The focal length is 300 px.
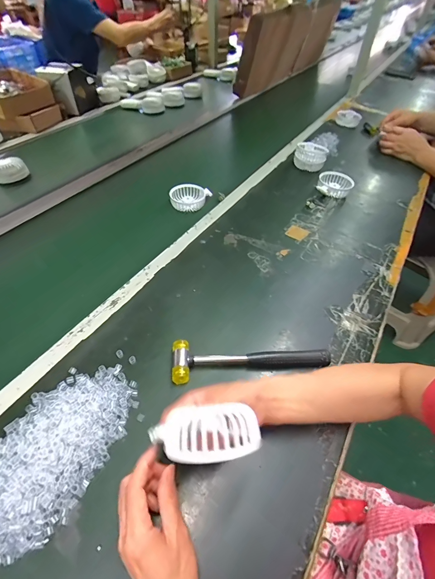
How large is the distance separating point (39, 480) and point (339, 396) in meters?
0.36

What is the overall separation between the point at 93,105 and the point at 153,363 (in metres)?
1.21

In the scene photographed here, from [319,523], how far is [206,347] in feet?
0.86

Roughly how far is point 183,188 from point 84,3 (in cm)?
125.0

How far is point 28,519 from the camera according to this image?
320 mm

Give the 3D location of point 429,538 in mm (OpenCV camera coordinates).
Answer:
(163, 191, 234)

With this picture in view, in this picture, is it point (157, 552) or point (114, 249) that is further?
point (114, 249)

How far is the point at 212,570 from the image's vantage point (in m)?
0.31

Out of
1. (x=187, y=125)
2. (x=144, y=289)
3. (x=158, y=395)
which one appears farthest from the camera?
(x=187, y=125)

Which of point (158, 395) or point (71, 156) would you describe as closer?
point (158, 395)

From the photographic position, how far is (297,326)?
51.7 centimetres

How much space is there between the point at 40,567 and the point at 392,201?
3.194 ft

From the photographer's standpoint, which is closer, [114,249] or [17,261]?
[17,261]

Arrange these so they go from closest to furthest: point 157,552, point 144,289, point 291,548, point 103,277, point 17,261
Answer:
point 157,552
point 291,548
point 144,289
point 17,261
point 103,277

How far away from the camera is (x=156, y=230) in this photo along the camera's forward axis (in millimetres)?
921

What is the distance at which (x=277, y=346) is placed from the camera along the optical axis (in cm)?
49.1

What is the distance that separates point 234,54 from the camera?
1995 millimetres

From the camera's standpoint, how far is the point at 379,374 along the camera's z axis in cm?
39.0

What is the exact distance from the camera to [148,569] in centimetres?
25.6

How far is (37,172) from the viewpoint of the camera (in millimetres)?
921

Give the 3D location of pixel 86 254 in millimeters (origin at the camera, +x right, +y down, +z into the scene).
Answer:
(-363, -97, 844)

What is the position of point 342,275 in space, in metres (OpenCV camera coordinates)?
(0.252, -0.028, 0.613)

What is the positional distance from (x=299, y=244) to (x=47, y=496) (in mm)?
592
